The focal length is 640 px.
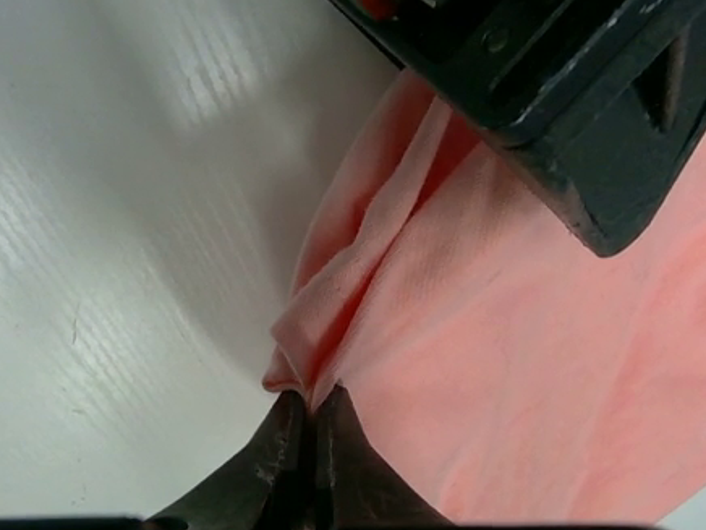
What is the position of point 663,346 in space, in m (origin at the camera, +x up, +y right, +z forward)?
(-0.032, 0.122, 0.252)

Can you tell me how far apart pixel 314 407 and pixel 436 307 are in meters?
0.069

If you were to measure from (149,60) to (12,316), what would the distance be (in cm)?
8.6

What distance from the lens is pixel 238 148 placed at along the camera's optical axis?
19.0cm

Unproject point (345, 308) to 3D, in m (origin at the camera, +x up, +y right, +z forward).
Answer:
(-0.011, -0.002, 0.152)

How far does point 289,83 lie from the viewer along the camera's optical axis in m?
0.188

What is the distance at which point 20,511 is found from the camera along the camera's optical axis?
217mm

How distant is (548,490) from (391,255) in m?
0.151

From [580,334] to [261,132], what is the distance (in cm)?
13.4

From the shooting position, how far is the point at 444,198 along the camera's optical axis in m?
0.173

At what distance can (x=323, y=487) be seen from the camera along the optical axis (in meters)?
0.087

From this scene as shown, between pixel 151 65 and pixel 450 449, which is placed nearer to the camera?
pixel 151 65

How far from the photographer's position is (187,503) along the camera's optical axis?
8.1cm

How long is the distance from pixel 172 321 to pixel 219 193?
0.046 metres

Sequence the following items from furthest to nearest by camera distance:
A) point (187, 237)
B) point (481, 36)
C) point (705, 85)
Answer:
point (187, 237)
point (705, 85)
point (481, 36)

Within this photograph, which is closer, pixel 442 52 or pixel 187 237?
pixel 442 52

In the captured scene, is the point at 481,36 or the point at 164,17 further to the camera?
the point at 164,17

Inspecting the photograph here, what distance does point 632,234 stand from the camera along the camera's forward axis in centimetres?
13.8

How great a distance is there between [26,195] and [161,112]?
0.142 ft

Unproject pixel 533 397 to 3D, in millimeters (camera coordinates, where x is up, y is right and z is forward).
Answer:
(-49, 67, 235)

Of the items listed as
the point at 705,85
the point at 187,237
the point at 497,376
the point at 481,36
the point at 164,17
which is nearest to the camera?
the point at 481,36

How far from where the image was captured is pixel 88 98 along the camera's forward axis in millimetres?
171

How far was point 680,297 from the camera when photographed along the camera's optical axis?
24.5 cm
